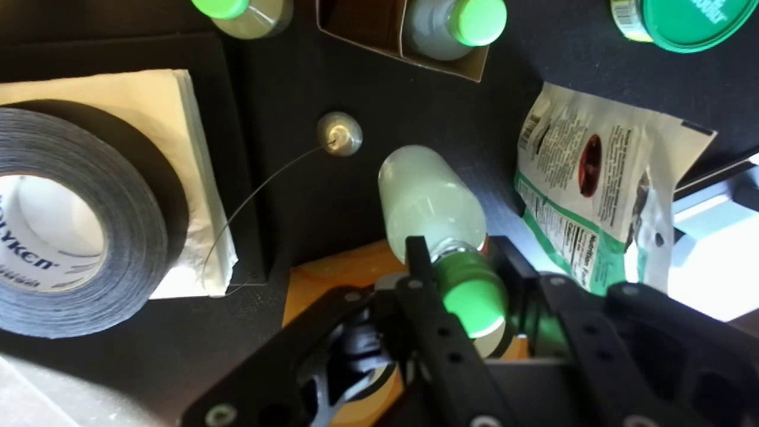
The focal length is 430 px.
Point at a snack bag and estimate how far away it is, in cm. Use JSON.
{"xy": [587, 178], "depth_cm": 30.5}
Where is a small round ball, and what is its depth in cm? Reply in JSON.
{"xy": [340, 133], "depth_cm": 37.8}
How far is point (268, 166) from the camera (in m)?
0.412
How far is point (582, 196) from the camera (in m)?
0.310
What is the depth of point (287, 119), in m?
0.395
